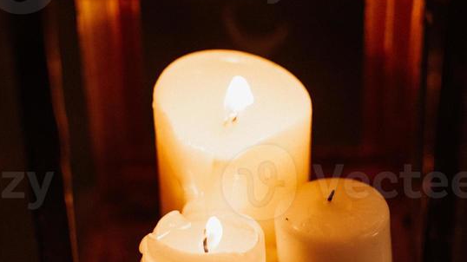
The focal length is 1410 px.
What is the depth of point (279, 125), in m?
0.681
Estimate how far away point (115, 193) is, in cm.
83.2
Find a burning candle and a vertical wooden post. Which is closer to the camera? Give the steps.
Burning candle: pixel (232, 134), depth: about 68.6 cm
Vertical wooden post: pixel (42, 118), depth: about 59.1 cm
Comparison: 59.1 < 68.6
Closer to the camera: vertical wooden post
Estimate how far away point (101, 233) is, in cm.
80.9
